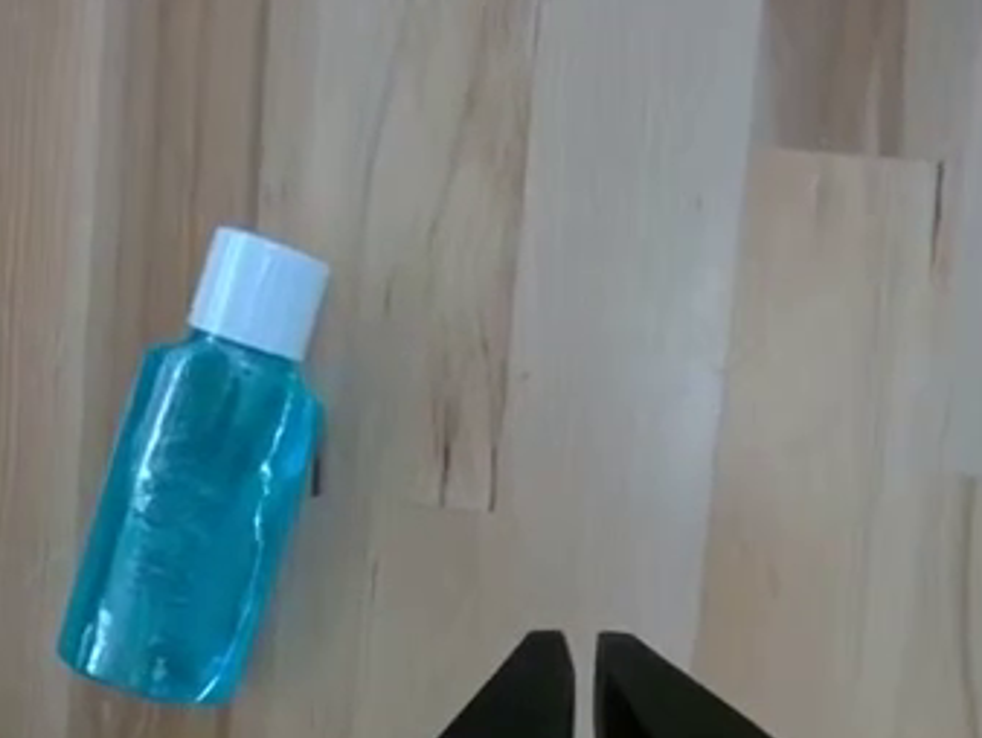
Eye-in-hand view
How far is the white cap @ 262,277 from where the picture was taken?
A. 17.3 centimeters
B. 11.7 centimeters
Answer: A
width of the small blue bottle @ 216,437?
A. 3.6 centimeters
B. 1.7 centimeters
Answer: A
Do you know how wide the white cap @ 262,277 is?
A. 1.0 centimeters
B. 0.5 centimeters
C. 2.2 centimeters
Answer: C
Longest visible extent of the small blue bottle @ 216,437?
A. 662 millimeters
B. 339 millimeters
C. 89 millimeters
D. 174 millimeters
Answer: C
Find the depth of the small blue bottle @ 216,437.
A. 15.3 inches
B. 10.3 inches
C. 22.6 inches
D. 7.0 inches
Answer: D
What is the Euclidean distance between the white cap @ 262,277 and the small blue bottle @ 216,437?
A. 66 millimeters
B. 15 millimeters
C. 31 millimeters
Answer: C
